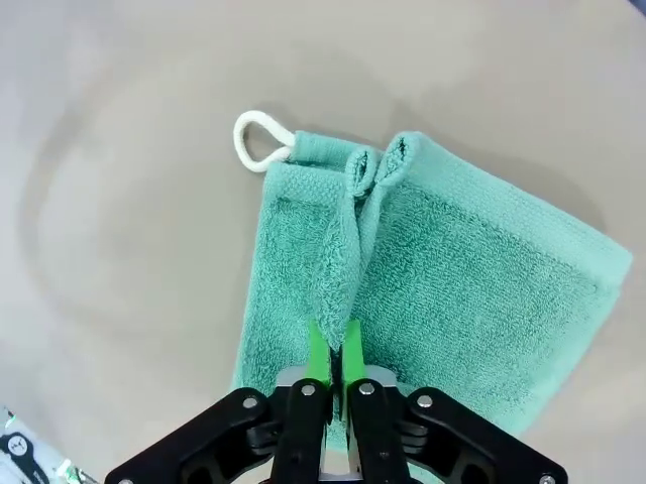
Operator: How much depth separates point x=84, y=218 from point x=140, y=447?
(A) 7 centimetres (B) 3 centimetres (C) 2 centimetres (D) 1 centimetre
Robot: A
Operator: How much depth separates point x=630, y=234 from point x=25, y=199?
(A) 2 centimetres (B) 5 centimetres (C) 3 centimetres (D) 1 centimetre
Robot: B
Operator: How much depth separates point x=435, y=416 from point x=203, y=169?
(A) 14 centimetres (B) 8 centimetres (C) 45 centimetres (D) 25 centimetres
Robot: B
